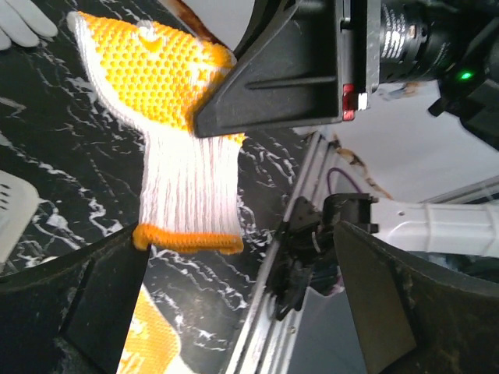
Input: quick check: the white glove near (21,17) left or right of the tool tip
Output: left
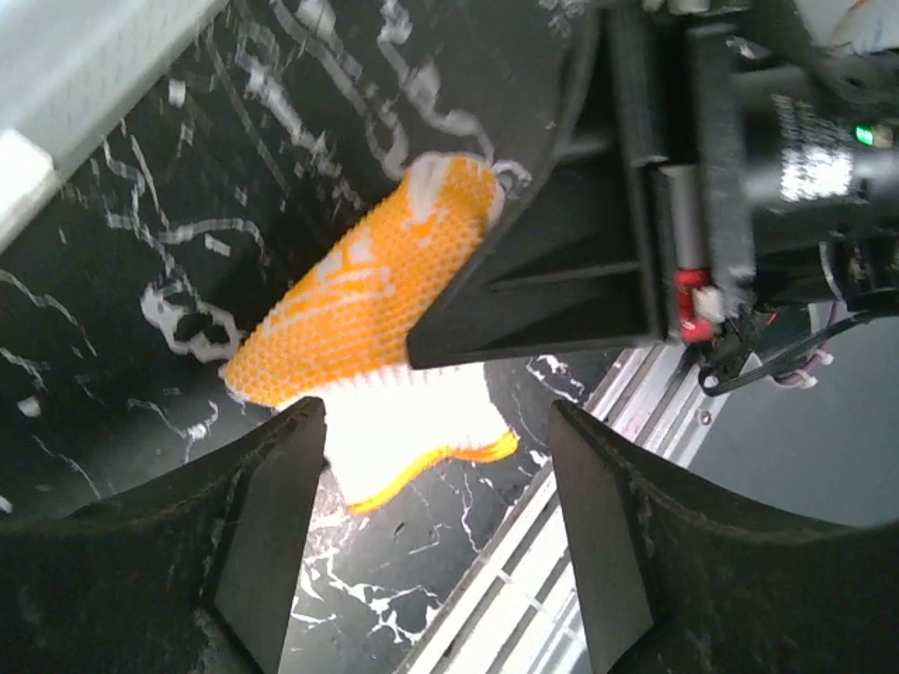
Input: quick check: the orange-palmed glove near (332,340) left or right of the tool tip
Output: left
